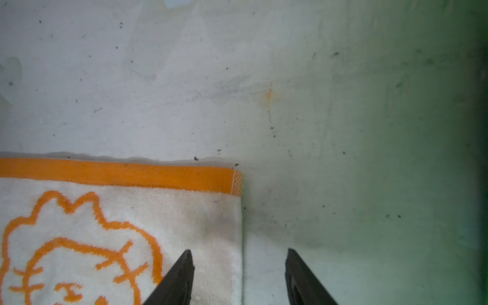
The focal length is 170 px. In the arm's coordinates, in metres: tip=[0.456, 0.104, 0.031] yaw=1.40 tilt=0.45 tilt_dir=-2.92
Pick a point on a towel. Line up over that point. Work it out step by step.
Towel: pixel (99, 224)
Spot straight below the gripper: (242, 241)
Gap right in the image ≈ -0.108 m
Gap up in the image ≈ 0.005 m
Image right, in the arm's axes = (cos(yaw), sin(yaw)) = (cos(1.40), sin(1.40)) = (0.170, 0.985)
Image up, in the arm's axes = (-sin(yaw), cos(yaw)) = (-0.985, 0.170)
Move = gap right × image right + gap up × image up = -0.108 × (0.170, 0.985) + 0.005 × (-0.985, 0.170) = (-0.023, -0.106) m
Target = tip + move = (0.456, 0.104) + (-0.023, -0.106) = (0.433, -0.002) m
Distance to move = √((-0.023)² + (-0.106)²) = 0.108 m
Lined up before moving (within 0.02 m)? 0.108 ≥ 0.02, so no
